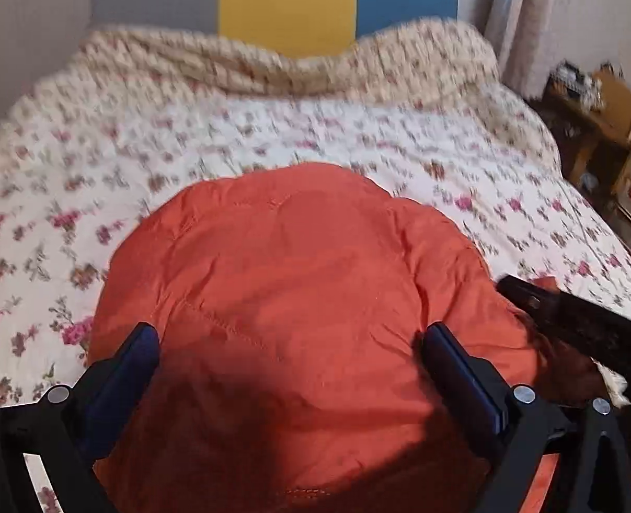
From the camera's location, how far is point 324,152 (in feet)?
1.118

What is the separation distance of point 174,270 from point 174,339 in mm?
33

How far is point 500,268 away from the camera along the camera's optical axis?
26.7 cm

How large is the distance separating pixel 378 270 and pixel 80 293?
0.210 m

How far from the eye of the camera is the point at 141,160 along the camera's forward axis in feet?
0.975

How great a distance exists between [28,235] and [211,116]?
34.4cm

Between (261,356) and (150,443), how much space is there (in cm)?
5.0

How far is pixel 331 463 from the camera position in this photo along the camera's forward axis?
0.274 ft

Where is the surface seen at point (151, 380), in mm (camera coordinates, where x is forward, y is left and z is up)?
(97, 56, -45)

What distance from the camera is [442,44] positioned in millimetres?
774

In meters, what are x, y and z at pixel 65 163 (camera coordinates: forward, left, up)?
(0.375, 0.388, 0.141)

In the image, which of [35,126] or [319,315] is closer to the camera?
[319,315]

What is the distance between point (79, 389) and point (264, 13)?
902mm

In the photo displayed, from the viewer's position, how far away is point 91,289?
7.80 inches

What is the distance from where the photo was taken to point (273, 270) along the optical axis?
0.426 ft

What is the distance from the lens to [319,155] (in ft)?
1.096

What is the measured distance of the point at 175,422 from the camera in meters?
0.089

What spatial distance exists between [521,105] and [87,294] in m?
0.979

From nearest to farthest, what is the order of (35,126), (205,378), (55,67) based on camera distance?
(205,378), (35,126), (55,67)

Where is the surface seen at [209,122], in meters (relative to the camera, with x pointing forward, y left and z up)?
(0.452, 0.163, 0.209)

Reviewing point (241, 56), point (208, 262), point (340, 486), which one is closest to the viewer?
point (340, 486)

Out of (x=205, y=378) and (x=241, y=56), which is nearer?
(x=205, y=378)

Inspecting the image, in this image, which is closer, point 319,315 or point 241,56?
point 319,315
